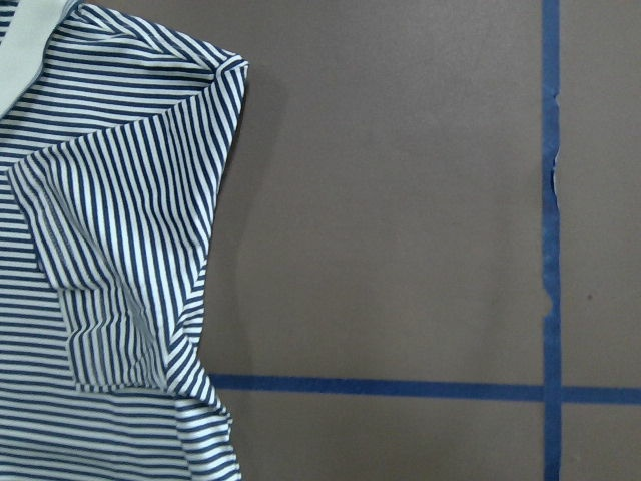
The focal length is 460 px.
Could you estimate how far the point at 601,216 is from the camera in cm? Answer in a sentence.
Along the camera's viewing axis, the point at 601,216 is 26.9 centimeters out.
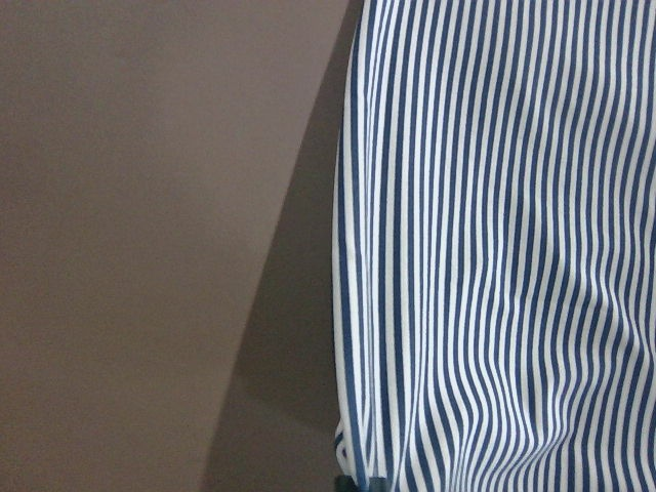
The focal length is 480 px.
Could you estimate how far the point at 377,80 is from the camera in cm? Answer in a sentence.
Along the camera's viewing axis, the point at 377,80 is 23.6 centimeters out.
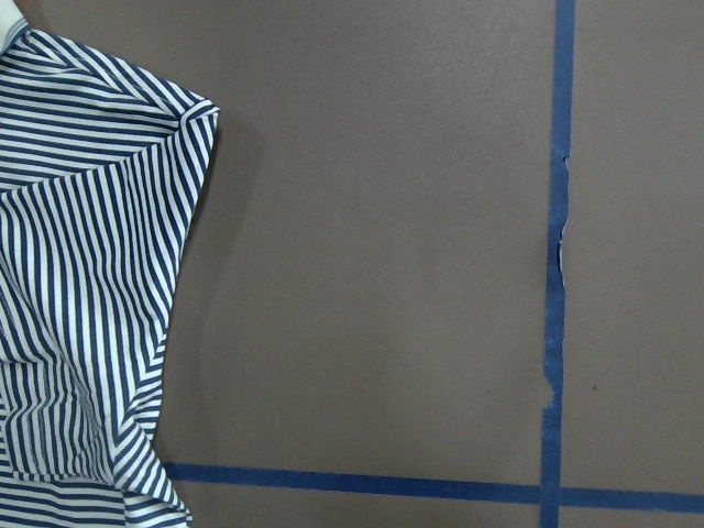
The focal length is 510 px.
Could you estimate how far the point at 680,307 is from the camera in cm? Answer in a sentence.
Along the camera's viewing axis, the point at 680,307 is 26.2 centimeters out.
